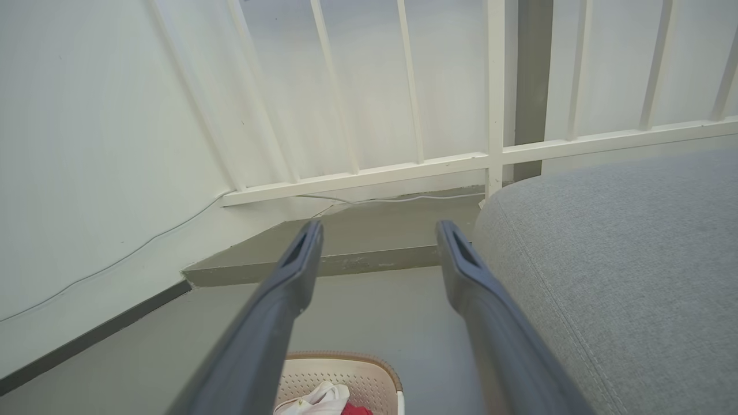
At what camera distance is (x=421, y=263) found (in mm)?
790

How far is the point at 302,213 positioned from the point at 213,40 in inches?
24.67

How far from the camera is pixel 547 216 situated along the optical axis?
0.354 meters

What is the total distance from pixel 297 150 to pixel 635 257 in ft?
3.141

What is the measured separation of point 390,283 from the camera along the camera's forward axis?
76.5 cm

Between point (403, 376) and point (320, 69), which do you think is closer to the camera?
point (403, 376)

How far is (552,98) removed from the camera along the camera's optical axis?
84.0 centimetres

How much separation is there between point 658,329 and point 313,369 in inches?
17.81

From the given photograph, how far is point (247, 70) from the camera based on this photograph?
863mm

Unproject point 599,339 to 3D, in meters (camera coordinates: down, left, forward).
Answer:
(0.105, -0.185, 0.217)

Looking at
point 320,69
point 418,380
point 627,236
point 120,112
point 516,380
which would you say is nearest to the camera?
point 516,380

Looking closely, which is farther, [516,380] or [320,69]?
[320,69]

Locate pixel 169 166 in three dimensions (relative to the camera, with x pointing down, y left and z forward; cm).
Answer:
(-11.8, 57.5, 81.1)

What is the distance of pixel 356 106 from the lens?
97.4 cm

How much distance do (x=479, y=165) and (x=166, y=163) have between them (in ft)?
2.917

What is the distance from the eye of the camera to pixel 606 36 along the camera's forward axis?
64.3cm

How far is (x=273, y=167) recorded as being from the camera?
3.288 ft

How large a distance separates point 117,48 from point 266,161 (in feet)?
1.573

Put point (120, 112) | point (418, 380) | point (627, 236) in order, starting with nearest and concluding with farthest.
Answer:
point (627, 236)
point (418, 380)
point (120, 112)

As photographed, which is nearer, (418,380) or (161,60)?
(418,380)

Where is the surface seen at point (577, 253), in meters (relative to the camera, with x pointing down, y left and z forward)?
(0.049, -0.220, 0.288)

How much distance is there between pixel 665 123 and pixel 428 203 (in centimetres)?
66.1

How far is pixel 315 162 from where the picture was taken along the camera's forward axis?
1079 millimetres
